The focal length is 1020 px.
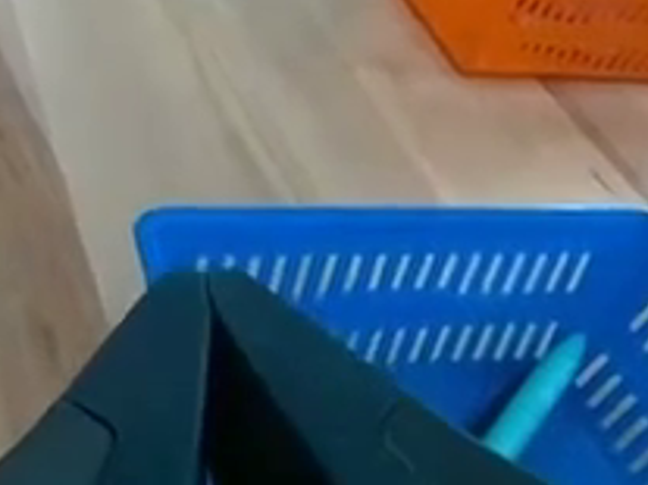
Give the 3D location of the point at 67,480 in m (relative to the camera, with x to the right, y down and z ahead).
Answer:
(-0.016, 0.015, 0.062)

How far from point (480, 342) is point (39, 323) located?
0.12m

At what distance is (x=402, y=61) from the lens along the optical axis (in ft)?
1.44

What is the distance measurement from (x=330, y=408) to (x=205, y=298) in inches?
0.94

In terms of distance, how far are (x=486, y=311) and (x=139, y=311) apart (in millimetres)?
213

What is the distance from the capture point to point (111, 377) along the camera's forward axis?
0.256ft

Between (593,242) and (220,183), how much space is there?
0.388 feet

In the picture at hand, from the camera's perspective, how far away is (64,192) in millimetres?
316

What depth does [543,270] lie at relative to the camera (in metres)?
0.30

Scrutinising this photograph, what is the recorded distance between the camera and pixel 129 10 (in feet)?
1.32

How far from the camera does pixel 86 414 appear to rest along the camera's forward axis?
0.07m

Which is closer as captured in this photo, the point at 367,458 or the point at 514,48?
the point at 367,458

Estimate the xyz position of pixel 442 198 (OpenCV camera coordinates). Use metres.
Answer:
(0.040, -0.016, 0.377)

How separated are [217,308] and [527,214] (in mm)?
201

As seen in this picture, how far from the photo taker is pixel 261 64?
0.40 meters

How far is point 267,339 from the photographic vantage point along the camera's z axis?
0.290 ft

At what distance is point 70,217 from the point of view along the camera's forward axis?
1.014 ft

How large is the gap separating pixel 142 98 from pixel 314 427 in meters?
0.30

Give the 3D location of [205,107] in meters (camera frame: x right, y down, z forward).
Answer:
(-0.044, -0.050, 0.372)
